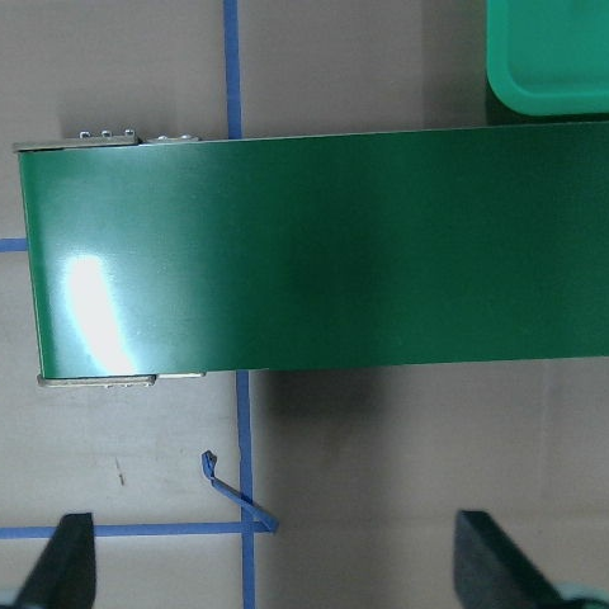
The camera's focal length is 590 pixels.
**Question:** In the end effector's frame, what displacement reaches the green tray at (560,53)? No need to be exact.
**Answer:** The fingertips need to go 22 cm to the right, 21 cm up and 28 cm forward.

